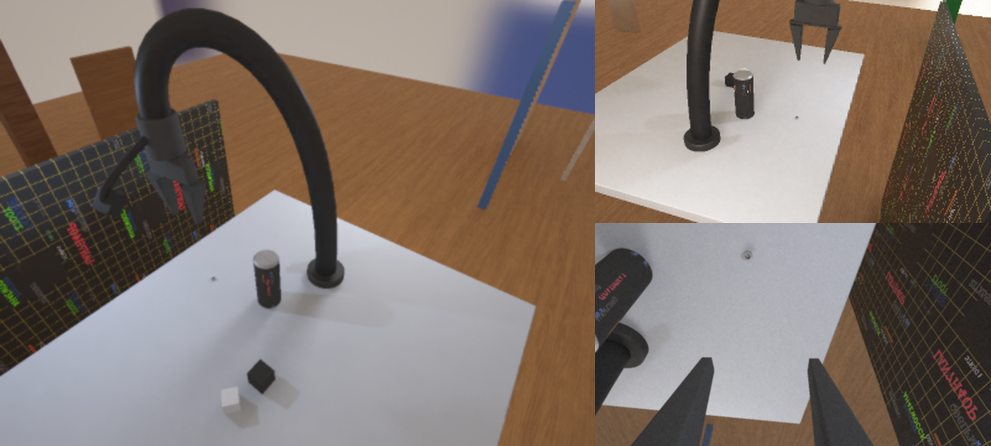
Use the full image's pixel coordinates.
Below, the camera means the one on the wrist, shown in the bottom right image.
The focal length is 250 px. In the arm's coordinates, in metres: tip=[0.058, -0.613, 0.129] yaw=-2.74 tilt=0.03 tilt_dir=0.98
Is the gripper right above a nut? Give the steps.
Nut: pixel (746, 257)
Spot straight below the gripper: (772, 248)
Gap right in the picture ≈ -0.031 m
Gap up in the picture ≈ -0.011 m
Picture right, in the arm's axes = (cos(yaw), sin(yaw)) = (cos(-2.74), sin(-2.74)) = (-0.920, -0.391)
Picture up, in the arm's axes = (-sin(yaw), cos(yaw)) = (0.391, -0.920)
Move = gap right × picture right + gap up × picture up = -0.031 × (-0.920, -0.391) + (-0.011) × (0.391, -0.920) = (0.024, 0.022) m
Target = tip + move = (0.058, -0.613) + (0.024, 0.022) = (0.082, -0.591) m
Distance to move = √(0.024² + 0.022²) = 0.033 m
Lined up (within 0.02 m)? 0.033 ≥ 0.02, so no
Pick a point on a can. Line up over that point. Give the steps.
Can: pixel (597, 302)
Spot straight below the gripper: (772, 248)
Gap right in the picture ≈ -0.156 m
Gap up in the picture ≈ -0.011 m
Picture right, in the arm's axes = (cos(yaw), sin(yaw)) = (cos(-2.74), sin(-2.74)) = (-0.920, -0.391)
Picture up, in the arm's axes = (-sin(yaw), cos(yaw)) = (0.391, -0.920)
Move = gap right × picture right + gap up × picture up = -0.156 × (-0.920, -0.391) + (-0.011) × (0.391, -0.920) = (0.139, 0.071) m
Target = tip + move = (0.058, -0.613) + (0.139, 0.071) = (0.197, -0.542) m
Distance to move = √(0.139² + 0.071²) = 0.156 m
Lined up already (within 0.02 m)? 0.156 ≥ 0.02, so no
